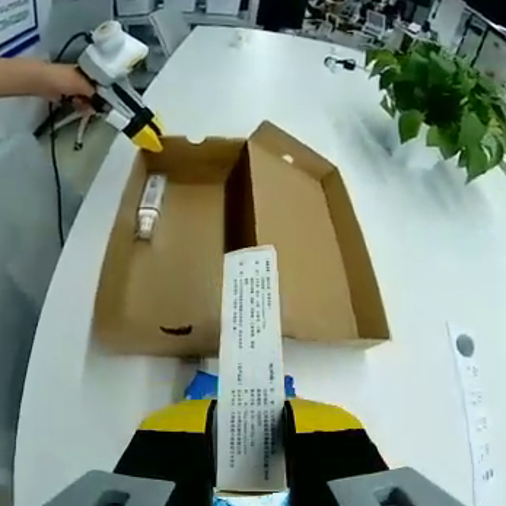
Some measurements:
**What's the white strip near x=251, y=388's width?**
2.6 cm.

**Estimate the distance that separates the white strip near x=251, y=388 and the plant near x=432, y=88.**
60.0 cm.

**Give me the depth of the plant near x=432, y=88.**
43.1 cm.

